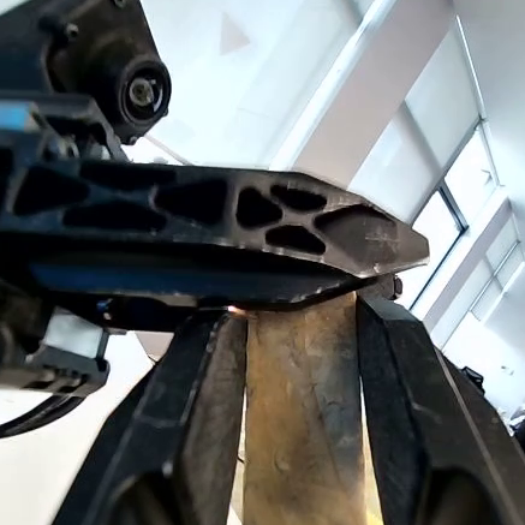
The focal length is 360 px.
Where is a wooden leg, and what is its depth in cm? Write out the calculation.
Location: (303, 500)
Edges: (246, 432), (361, 432)
Apparent span = 361 - 246 = 115 px
Actual span ≈ 2.8 cm
Depth = focal length · actual span / apparent span = 360 · 2.8 / 115 = 8.8 cm
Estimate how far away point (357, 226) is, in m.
0.087
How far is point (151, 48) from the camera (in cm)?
19.2
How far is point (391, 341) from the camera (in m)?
0.070
